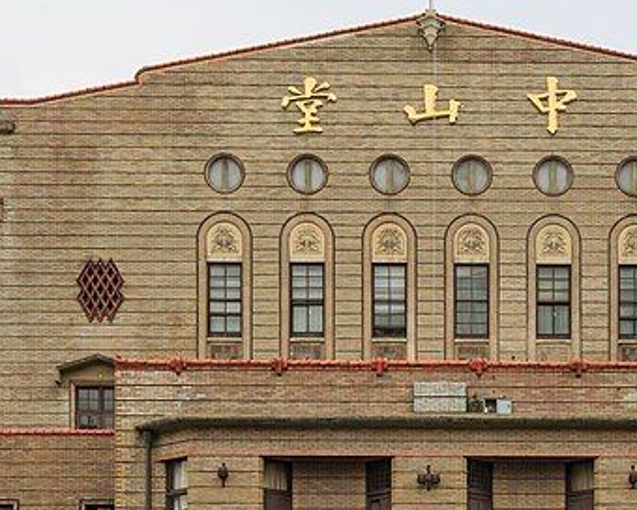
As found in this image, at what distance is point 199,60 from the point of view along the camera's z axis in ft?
136

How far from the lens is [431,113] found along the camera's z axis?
4095 centimetres

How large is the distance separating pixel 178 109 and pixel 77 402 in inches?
255

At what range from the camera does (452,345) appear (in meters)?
40.2

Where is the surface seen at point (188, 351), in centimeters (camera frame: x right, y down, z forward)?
(-270, 200, 4045)

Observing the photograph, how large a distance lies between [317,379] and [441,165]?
648cm

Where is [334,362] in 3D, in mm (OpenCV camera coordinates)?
(300, 2041, 36811)

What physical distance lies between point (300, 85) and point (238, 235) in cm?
344

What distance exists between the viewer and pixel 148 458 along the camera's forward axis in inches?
1438

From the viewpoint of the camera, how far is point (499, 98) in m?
41.0

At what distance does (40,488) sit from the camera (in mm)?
38486

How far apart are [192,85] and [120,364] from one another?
23.9 feet

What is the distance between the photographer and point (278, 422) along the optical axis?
1387 inches

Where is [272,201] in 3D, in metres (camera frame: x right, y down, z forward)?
(-0.96, -1.11, 40.91)

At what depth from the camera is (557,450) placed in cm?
3528

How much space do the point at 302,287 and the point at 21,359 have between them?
602 cm

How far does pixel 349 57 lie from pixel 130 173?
5.22 meters

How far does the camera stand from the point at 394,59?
135 ft
